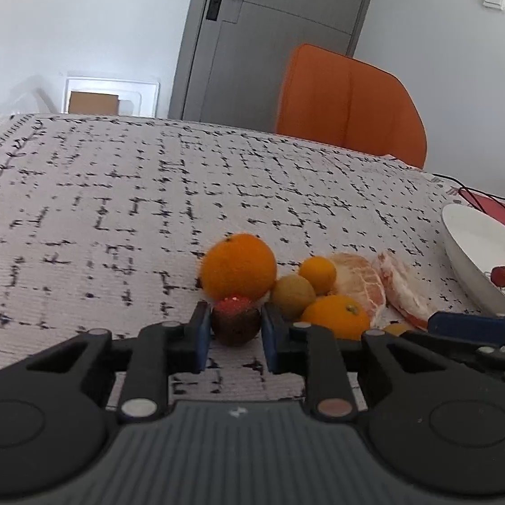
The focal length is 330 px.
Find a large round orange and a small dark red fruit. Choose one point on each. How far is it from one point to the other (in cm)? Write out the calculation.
Large round orange: pixel (239, 266), depth ≈ 17.1 cm
Small dark red fruit: pixel (501, 272), depth ≈ 25.7 cm
Difference in the image plane ≈ 26.6 cm
Depth difference = 25.7 - 17.1 = 8.6 cm
Distance = √(difference in the image plane² + depth difference²) = √(26.6² + 8.6²) = 28.0 cm
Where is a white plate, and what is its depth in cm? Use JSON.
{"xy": [479, 244], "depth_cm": 32.1}
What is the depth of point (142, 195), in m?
0.255
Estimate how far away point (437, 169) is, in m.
1.060
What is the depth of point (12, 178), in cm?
23.6
